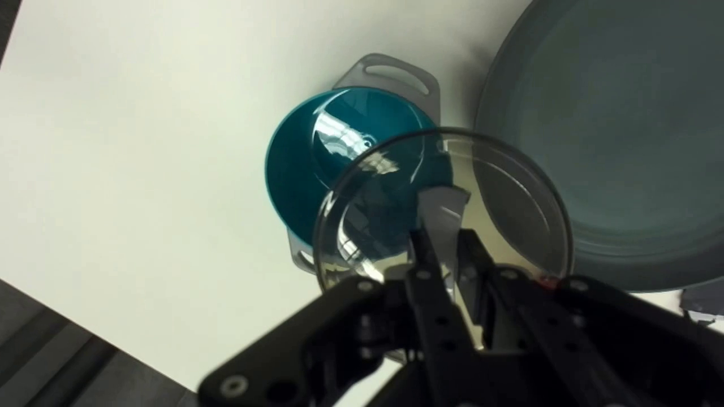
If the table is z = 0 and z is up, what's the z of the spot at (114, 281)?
Roughly 0.0 centimetres.
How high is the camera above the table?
Roughly 31.4 centimetres.
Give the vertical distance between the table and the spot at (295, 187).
Roughly 5.0 centimetres.
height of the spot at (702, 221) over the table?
Roughly 1.9 centimetres.
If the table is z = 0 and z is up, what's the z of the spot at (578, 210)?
Roughly 1.5 centimetres.
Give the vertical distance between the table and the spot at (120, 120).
Roughly 0.0 centimetres.
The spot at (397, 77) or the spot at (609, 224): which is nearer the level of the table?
The spot at (609, 224).
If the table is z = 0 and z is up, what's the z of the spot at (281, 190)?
Roughly 6.7 centimetres.
